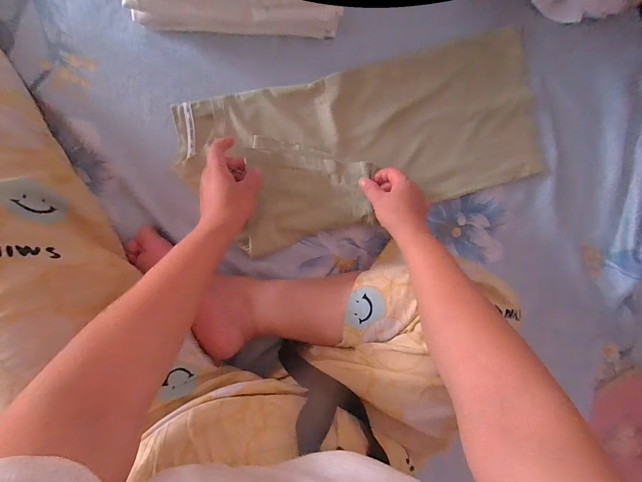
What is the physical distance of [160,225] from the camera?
42.7cm

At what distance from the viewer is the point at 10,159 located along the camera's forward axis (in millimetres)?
334

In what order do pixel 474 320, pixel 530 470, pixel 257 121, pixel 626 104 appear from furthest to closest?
pixel 626 104, pixel 257 121, pixel 474 320, pixel 530 470

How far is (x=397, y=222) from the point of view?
39.1 centimetres

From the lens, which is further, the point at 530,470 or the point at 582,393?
the point at 582,393

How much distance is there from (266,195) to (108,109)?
0.232m

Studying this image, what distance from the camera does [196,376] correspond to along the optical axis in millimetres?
377

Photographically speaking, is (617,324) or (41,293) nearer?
(41,293)

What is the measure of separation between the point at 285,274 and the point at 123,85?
0.339 m

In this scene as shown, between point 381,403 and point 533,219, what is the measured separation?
16.66 inches

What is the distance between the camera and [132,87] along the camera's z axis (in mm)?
408

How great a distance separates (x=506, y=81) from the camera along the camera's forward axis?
502 millimetres

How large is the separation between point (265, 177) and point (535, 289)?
52.2cm

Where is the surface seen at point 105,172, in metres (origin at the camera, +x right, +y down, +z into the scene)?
(-0.290, -0.092, 0.410)

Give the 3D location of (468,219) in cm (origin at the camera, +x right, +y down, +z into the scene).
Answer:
(25.1, -3.6, 51.6)

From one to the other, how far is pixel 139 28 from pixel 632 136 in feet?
2.638

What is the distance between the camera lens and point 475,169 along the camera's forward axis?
50.5 cm

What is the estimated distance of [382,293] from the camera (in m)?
0.390

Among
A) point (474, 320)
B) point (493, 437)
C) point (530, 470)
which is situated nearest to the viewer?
point (530, 470)

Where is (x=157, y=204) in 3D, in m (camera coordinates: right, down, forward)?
(-0.230, -0.051, 0.426)

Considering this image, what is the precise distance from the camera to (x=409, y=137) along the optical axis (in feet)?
1.592

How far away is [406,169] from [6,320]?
514mm

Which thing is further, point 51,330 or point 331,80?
point 331,80
